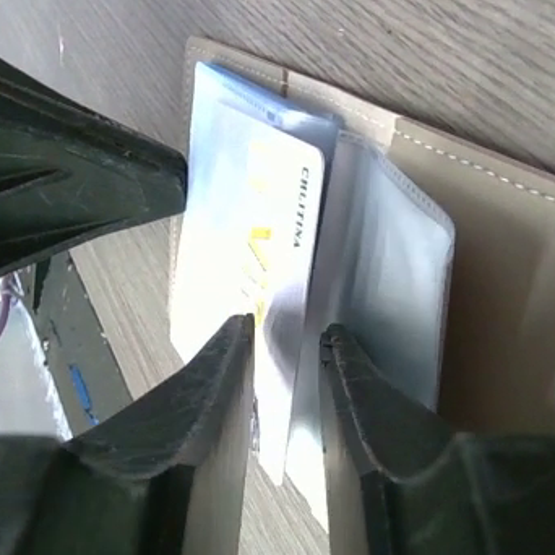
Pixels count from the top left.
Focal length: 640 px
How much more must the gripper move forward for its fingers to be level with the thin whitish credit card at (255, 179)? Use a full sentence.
In the pointing direction, the distance still to close between the jaws and the thin whitish credit card at (255, 179) is 3.1 cm.
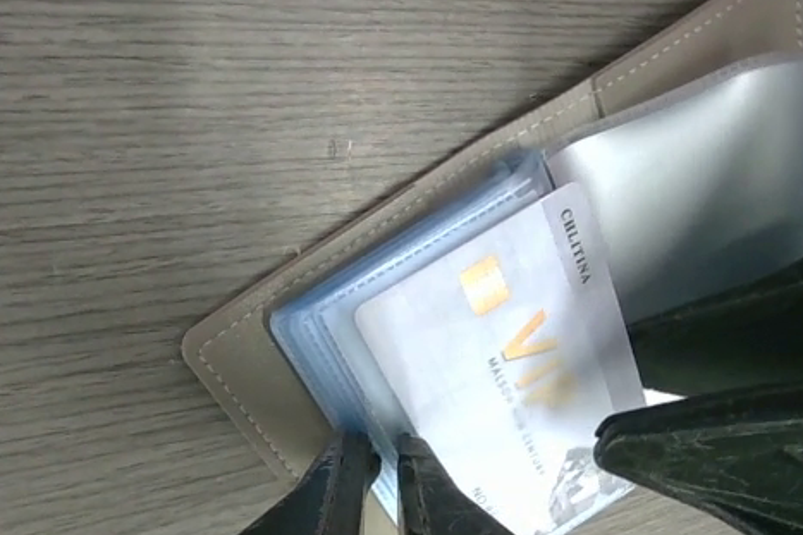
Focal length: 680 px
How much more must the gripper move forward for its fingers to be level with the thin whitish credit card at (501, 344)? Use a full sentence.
In the pointing direction, the distance still to close between the jaws and the thin whitish credit card at (501, 344) is 1.6 cm.
